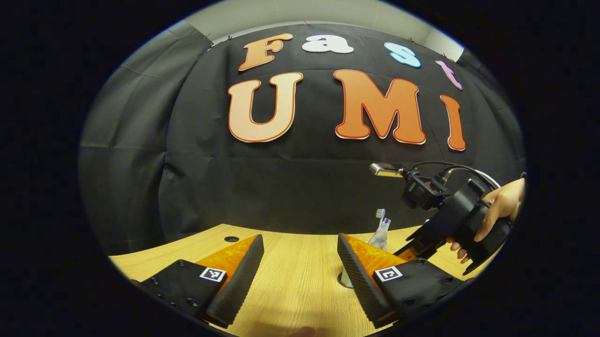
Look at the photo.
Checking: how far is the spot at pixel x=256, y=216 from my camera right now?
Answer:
564 mm or so.
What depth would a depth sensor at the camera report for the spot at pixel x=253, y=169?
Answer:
It's 541 mm away.
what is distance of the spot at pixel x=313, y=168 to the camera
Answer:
Close to 503 mm.
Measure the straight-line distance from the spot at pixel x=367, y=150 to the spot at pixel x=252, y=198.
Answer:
Around 468 mm.
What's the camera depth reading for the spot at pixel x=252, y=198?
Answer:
555 mm.
